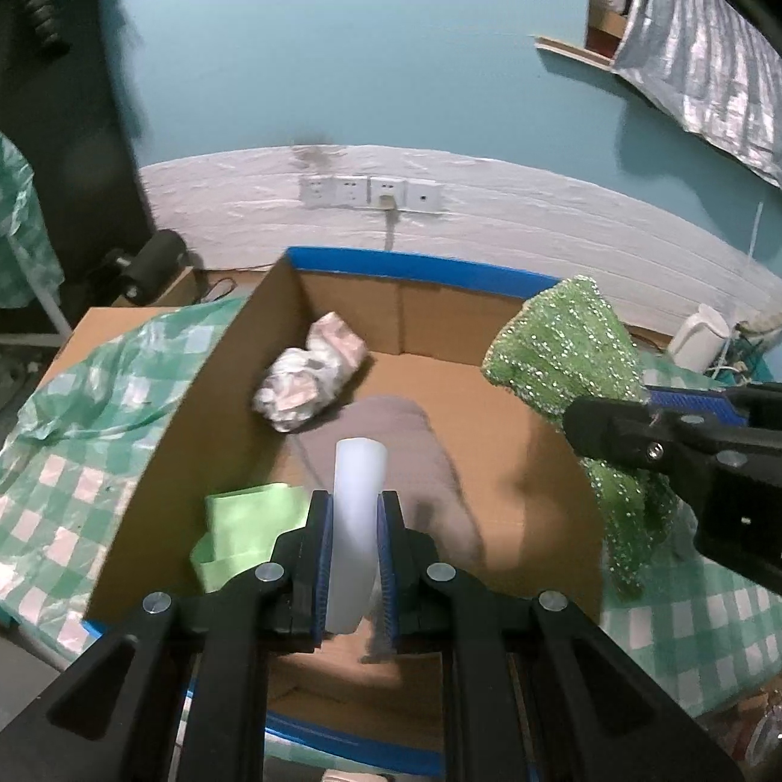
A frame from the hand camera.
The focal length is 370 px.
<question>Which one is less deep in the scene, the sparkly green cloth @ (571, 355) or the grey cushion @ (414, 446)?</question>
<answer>sparkly green cloth</answer>
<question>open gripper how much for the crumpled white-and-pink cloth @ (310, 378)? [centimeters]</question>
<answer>5.8</answer>
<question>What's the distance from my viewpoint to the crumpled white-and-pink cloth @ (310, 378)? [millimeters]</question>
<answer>269</answer>
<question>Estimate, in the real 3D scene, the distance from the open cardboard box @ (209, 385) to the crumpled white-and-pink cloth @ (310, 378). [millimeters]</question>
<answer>77</answer>
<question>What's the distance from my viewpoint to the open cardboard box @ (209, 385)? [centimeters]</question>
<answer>22.2</answer>
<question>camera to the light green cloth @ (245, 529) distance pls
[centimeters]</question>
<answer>23.2</answer>
